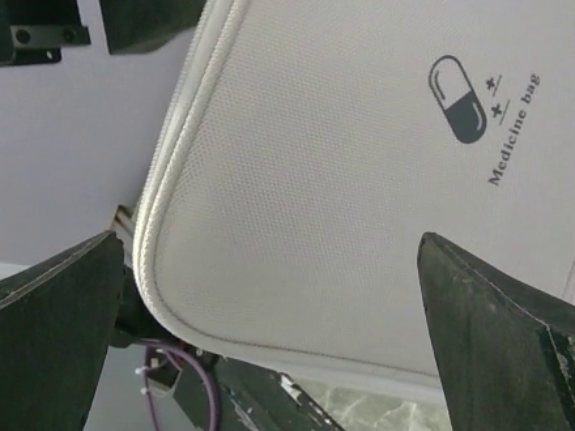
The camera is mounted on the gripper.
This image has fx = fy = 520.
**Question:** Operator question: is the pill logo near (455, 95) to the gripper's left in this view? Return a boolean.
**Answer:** False

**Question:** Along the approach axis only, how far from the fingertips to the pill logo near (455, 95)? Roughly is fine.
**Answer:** 8 cm.

